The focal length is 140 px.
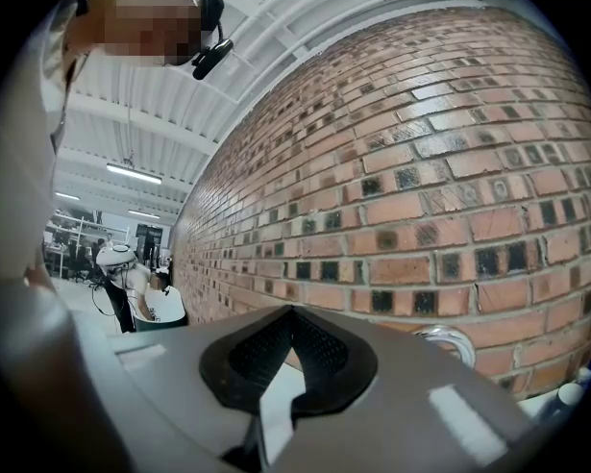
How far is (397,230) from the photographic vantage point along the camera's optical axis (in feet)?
0.817

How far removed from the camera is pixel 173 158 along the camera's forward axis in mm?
2178

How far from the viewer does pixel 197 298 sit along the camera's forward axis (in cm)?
105.4

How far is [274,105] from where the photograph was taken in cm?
72.5

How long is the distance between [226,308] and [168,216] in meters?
4.546

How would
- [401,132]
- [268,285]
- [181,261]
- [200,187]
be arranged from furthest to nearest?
[181,261] > [200,187] > [268,285] > [401,132]

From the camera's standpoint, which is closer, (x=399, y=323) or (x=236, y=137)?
(x=399, y=323)

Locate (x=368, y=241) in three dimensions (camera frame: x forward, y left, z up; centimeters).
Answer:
(28.4, -15.2, -1.1)

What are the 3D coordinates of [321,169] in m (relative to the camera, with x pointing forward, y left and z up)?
(0.398, -0.076, 0.194)

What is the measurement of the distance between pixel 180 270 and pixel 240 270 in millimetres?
2161

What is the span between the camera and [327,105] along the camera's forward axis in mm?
427

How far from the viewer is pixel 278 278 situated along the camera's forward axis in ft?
1.441

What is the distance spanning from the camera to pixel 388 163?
0.273 meters

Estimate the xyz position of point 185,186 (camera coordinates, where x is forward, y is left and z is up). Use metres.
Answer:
(3.038, 2.768, 1.283)

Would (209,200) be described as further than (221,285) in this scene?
Yes

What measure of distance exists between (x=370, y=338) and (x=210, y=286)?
1.022 meters

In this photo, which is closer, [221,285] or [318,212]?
[318,212]

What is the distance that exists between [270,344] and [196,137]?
282.5cm

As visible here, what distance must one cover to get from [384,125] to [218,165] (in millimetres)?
1456

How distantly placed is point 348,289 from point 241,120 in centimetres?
163.4

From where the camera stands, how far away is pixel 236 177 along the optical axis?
0.827 meters

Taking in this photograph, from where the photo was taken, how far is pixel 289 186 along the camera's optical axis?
47.5 centimetres

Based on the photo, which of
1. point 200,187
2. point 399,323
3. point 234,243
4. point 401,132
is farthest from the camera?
point 200,187
